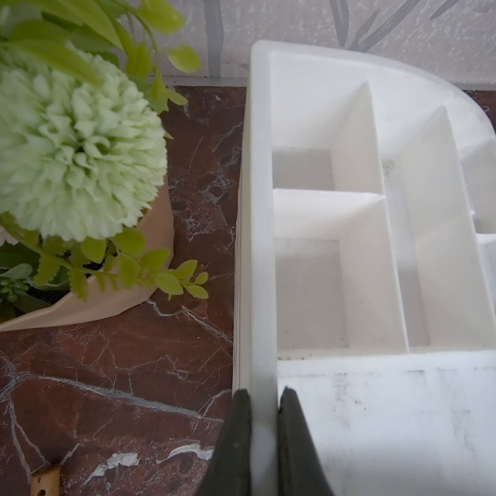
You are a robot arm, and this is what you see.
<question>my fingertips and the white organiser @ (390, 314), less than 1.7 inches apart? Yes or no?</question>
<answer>no</answer>
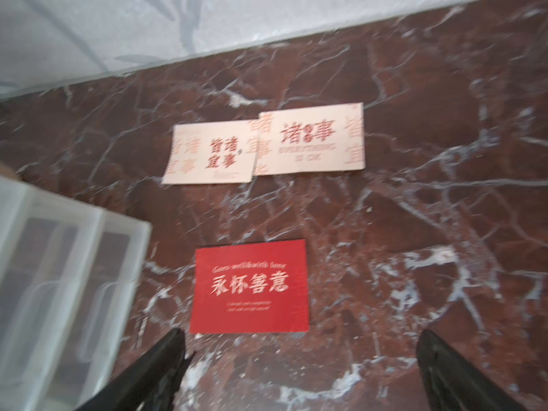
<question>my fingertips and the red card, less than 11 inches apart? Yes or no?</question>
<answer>yes</answer>
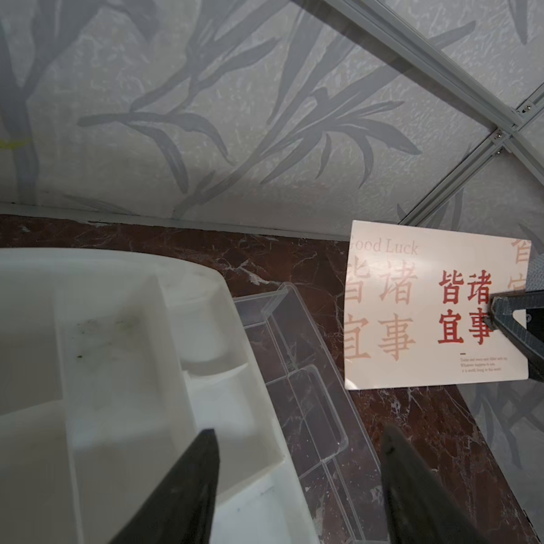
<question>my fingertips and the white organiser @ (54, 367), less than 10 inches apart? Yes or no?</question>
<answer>yes</answer>
